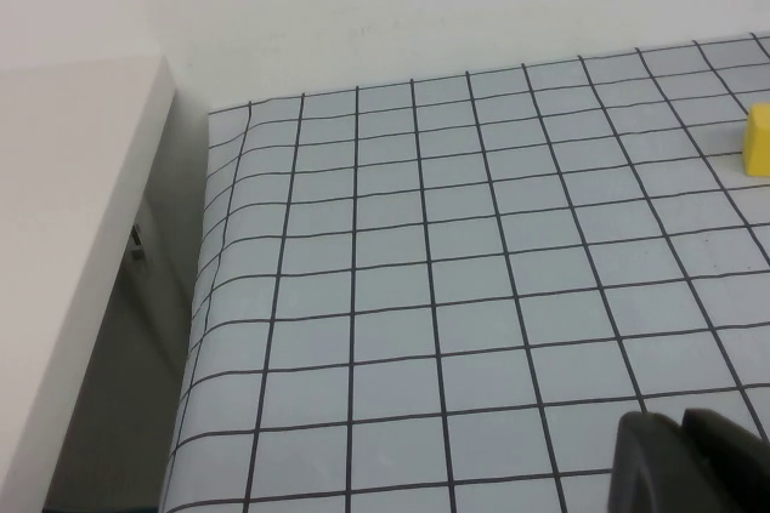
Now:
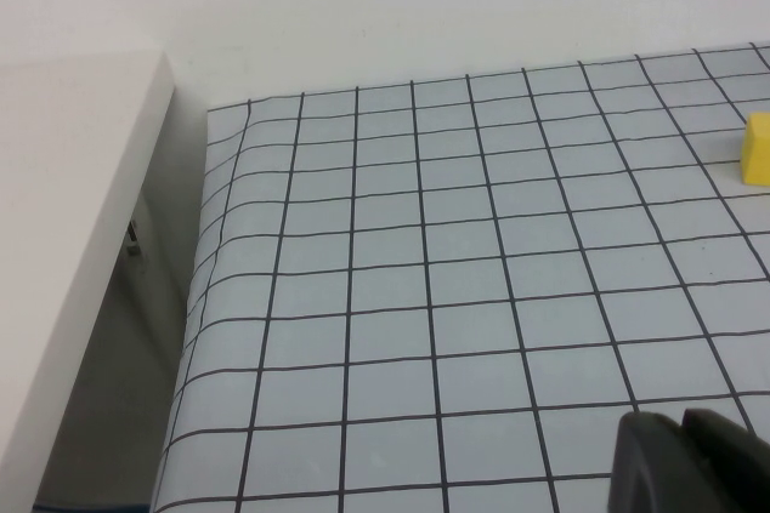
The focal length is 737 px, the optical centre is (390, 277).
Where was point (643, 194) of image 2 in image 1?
[645, 188]
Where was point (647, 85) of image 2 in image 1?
[648, 78]
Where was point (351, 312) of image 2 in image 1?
[355, 312]
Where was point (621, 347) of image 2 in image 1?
[626, 342]
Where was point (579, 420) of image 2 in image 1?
[585, 415]
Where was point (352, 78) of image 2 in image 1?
[352, 77]
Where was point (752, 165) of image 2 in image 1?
[754, 156]
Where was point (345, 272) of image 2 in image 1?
[348, 272]
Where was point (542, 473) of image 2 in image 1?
[548, 470]
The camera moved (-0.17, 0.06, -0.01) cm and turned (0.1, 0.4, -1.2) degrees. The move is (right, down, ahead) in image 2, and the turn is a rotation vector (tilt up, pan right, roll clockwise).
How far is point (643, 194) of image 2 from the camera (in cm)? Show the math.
In image 1: (645, 188)
Lens distortion: small
Without the rotation = (645, 188) rotated by (-0.1, -0.4, 1.2) degrees = (641, 195)
Disparity in x = 641 − 643 = -2 px, too small to triangulate
Depth ≈ 56.3 cm
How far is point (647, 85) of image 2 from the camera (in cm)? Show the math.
In image 1: (648, 78)
Lens distortion: small
Without the rotation = (648, 78) rotated by (-0.1, -0.4, 1.2) degrees = (646, 85)
Disparity in x = 646 − 647 = -1 px, too small to triangulate
Depth ≈ 68.7 cm
